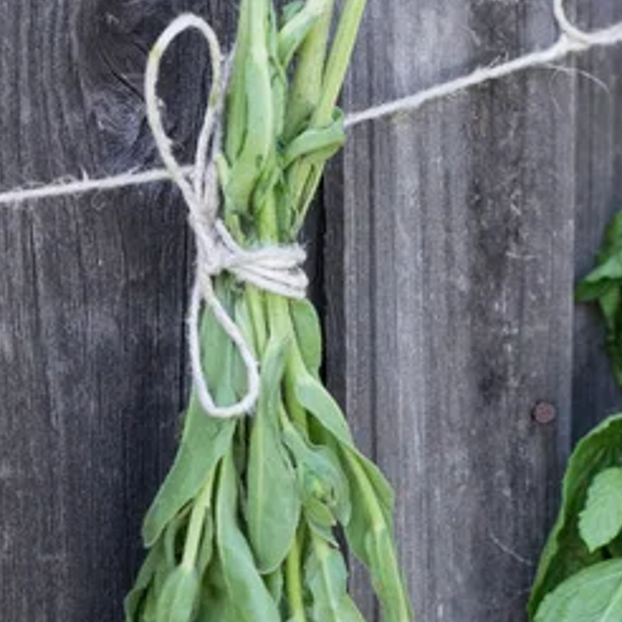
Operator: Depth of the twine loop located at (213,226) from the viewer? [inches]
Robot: That's 27.5 in.
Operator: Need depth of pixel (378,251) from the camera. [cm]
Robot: That's 77.3 cm.
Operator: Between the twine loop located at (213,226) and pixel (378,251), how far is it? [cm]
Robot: Just about 8.7 cm.
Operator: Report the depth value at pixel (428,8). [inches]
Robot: The camera is 30.4 in from pixel (428,8).
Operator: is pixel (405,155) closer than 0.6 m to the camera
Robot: no
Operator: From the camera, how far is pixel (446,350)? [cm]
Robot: Depth: 79.4 cm.
